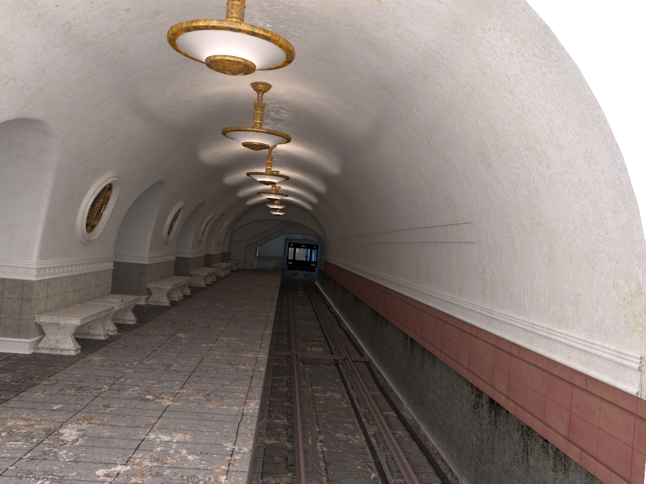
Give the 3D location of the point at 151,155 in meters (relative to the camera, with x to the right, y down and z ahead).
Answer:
(-3.08, -1.54, 10.01)

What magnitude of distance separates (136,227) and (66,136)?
675 centimetres

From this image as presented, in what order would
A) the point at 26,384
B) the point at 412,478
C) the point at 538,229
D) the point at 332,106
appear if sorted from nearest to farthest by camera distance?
1. the point at 538,229
2. the point at 26,384
3. the point at 412,478
4. the point at 332,106

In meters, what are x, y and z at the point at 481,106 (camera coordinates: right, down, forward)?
(1.38, -1.18, 4.87)

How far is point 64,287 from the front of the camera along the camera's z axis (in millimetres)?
8453

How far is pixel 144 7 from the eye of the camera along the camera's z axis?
519 centimetres

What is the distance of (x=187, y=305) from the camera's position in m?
13.9

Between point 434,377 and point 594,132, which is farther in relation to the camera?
point 434,377

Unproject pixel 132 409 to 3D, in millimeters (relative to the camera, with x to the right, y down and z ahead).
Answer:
(-1867, 1639, 5475)

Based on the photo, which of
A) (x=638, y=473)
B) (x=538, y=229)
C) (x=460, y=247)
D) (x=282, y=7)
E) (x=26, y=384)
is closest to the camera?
(x=638, y=473)

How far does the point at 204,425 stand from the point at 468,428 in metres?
3.38

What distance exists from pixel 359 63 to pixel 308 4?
1107mm

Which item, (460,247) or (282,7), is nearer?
(282,7)

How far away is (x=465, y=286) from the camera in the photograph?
705 cm

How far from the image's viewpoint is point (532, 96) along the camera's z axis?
4058 mm

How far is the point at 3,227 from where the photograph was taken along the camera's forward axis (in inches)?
291

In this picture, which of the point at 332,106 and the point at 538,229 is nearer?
the point at 538,229

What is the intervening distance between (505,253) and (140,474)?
390 cm

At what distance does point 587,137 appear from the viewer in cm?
369

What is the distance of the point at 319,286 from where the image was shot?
37008 millimetres

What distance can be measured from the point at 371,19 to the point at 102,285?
7.43m

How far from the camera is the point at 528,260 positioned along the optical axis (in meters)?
5.15

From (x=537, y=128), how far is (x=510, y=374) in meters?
2.54
